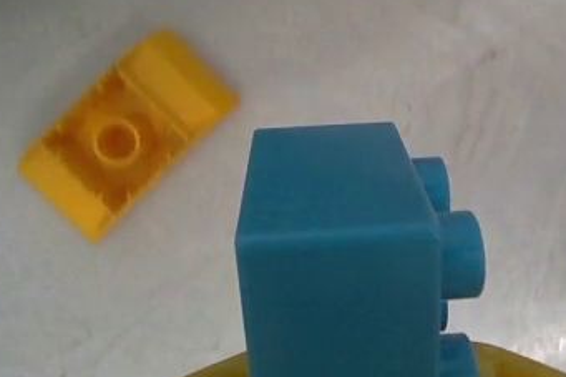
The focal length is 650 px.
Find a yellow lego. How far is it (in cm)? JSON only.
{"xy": [158, 100], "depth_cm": 18.3}
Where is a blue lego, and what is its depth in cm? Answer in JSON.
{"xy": [357, 249], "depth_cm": 5.9}
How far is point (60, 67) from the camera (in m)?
0.20
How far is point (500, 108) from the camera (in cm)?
20.9
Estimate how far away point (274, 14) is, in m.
0.20
